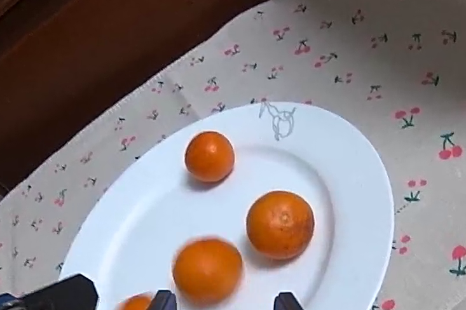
the orange at (281, 221) how wide
In centimetres, please.
3.1
Depth of the orange at (281, 221) from the viewer (centimetres)?
20.9
